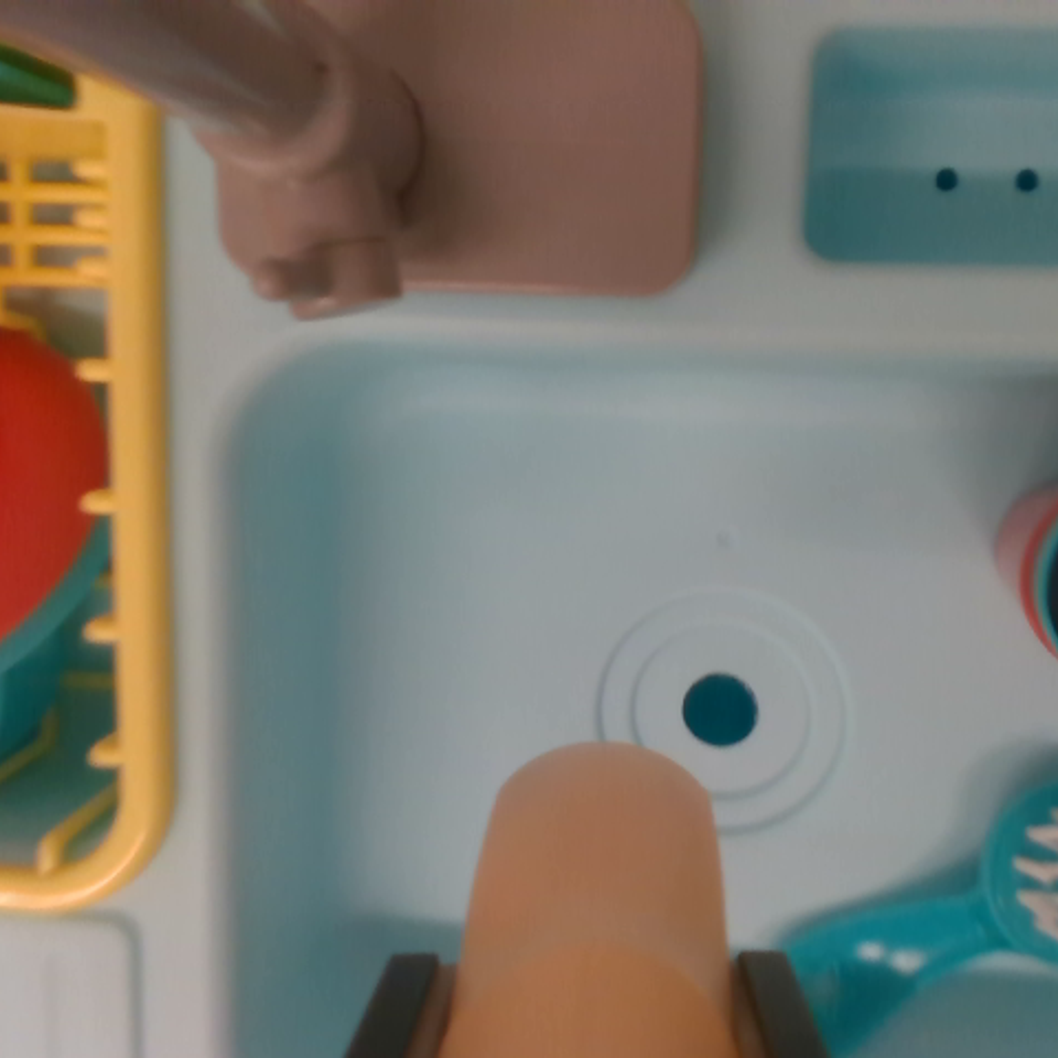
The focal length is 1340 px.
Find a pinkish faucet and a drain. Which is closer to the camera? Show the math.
Pinkish faucet: at (320, 155), depth: about 19.2 cm
Drain: at (719, 710), depth: about 32.1 cm
Depths: 19.2 < 32.1
Answer: pinkish faucet
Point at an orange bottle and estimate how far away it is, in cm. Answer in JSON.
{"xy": [602, 882], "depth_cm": 13.1}
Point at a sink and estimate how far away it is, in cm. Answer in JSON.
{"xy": [408, 552], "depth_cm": 32.2}
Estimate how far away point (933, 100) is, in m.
0.274
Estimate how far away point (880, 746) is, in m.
0.317
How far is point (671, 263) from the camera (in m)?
0.234
